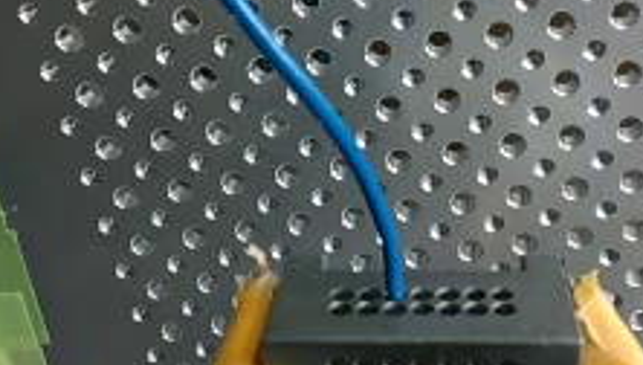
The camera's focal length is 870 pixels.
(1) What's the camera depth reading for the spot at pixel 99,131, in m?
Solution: 0.313 metres
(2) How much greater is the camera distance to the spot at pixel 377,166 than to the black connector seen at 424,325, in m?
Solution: 0.194 metres
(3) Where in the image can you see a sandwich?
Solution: no sandwich in this image
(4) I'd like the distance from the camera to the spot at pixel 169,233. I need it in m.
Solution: 0.328 metres
